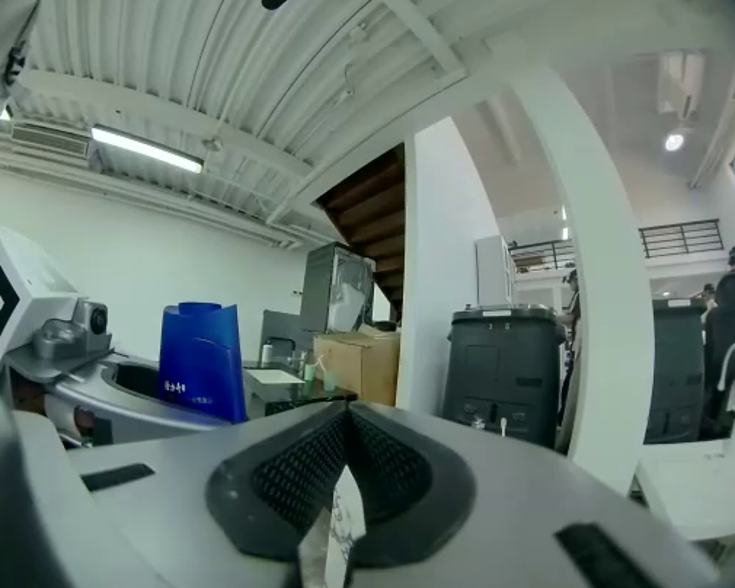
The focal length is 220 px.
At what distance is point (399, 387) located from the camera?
118.1cm

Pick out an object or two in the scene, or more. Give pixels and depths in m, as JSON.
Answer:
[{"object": "blue bottle", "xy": [204, 358], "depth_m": 0.108}]

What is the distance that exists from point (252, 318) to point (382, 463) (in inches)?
142.37

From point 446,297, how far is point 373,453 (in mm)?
1528

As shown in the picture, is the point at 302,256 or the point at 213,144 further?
the point at 302,256

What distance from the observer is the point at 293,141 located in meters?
1.844

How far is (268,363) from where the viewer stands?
1.678 metres

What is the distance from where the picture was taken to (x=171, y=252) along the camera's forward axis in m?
2.411

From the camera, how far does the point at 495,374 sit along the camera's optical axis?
0.936 metres

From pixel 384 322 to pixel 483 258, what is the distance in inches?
50.59

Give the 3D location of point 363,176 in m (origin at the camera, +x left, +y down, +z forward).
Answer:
(0.030, -1.220, 2.138)

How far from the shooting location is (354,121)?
1586 millimetres

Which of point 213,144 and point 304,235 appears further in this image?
point 304,235

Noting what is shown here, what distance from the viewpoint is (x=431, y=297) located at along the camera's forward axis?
4.437 feet

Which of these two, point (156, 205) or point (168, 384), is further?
point (156, 205)

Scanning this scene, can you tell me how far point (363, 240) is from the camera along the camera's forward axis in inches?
110.78

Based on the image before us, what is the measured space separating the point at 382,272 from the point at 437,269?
1.658 meters

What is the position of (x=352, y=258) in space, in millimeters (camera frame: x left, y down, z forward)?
(140, -352, 2141)
